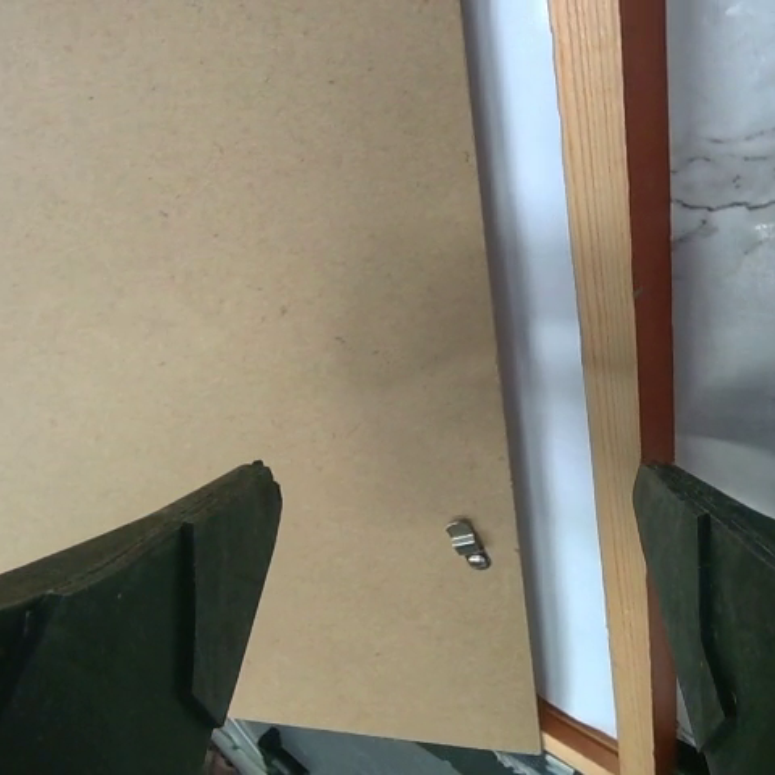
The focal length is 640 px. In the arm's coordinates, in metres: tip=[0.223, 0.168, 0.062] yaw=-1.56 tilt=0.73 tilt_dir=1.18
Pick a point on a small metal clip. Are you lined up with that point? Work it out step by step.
Small metal clip: at (465, 540)
Where the gripper would land if lowered vertically: (569, 382)
Gap right in the image ≈ -0.019 m
Gap up in the image ≈ -0.058 m
Image right, in the arm's axes = (cos(yaw), sin(yaw)) = (cos(-1.56), sin(-1.56)) = (0.011, -1.000)
Image up, in the arm's axes = (-sin(yaw), cos(yaw)) = (1.000, 0.011)
Move = gap right × image right + gap up × image up = -0.019 × (0.011, -1.000) + (-0.058) × (1.000, 0.011) = (-0.058, 0.018) m
Goal = tip + move = (0.223, 0.168) + (-0.058, 0.018) = (0.165, 0.186) m
Distance to move = √((-0.058)² + 0.018²) = 0.061 m
Lined up (within 0.02 m)? 0.061 ≥ 0.02, so no
